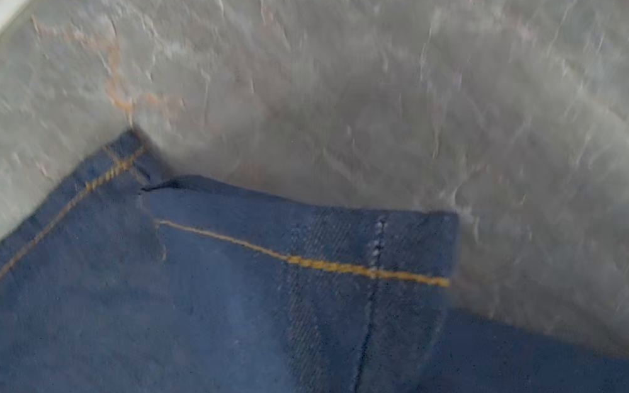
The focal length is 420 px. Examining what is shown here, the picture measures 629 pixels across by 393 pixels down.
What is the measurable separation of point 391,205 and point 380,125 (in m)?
0.040

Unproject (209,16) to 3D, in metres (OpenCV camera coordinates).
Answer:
(-0.052, -0.084, 0.225)

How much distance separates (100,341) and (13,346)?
0.146ft

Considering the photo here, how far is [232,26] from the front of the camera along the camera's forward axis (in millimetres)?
226

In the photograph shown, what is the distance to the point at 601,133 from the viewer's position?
0.764 feet

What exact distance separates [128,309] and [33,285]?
0.050 m

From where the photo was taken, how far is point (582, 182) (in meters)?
0.235

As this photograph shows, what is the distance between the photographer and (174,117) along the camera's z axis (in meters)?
0.228

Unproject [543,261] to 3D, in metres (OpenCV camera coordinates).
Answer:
(0.133, 0.036, 0.238)

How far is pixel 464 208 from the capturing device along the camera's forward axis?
0.234 metres

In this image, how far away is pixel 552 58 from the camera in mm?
230

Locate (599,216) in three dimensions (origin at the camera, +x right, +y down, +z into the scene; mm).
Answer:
(165, 11, 236)

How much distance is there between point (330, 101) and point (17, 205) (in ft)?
0.560

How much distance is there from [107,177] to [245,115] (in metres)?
0.077

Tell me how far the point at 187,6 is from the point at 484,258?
202 millimetres

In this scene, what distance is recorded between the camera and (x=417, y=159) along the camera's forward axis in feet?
0.761

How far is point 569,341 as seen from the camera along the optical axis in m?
0.240

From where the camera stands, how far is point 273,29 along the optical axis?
22.6cm
